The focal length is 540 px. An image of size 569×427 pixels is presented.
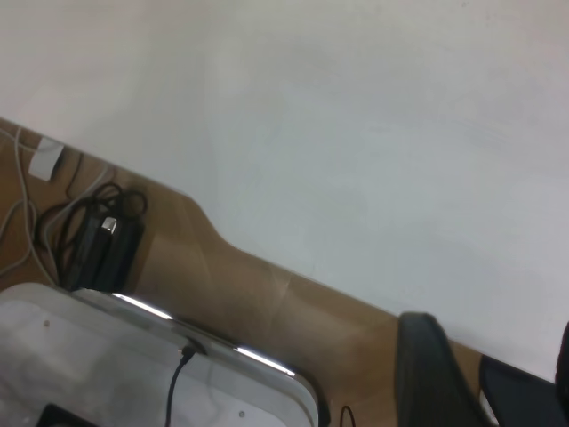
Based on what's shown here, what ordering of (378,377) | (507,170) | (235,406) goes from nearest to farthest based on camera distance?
(507,170), (235,406), (378,377)

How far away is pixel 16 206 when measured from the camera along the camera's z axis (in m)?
1.57

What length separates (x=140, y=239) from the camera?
1549mm

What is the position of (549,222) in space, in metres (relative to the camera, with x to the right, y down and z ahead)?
(0.205, 0.004, 0.414)

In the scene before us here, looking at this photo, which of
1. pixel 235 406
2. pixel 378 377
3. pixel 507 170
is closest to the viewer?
pixel 507 170

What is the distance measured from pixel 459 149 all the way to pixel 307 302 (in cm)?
109.7

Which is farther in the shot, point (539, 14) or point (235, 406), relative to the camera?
point (235, 406)

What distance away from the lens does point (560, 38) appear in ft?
1.42

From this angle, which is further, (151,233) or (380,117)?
(151,233)

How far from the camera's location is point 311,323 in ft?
4.84

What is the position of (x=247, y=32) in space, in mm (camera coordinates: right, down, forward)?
(-27, -158, 463)

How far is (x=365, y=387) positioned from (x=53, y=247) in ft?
3.08

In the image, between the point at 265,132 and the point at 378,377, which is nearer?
the point at 265,132

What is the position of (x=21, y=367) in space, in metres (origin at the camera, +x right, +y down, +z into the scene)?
(-0.368, 0.214, 0.778)

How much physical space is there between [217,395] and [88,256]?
2.611 feet

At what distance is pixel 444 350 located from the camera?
0.10m

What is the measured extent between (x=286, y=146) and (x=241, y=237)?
0.08 metres

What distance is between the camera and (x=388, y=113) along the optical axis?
440mm

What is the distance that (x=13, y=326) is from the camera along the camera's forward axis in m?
0.79

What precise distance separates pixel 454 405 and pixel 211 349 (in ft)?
2.86

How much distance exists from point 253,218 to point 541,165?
22.7 cm

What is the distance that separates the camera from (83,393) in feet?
2.49

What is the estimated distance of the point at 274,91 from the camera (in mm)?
453
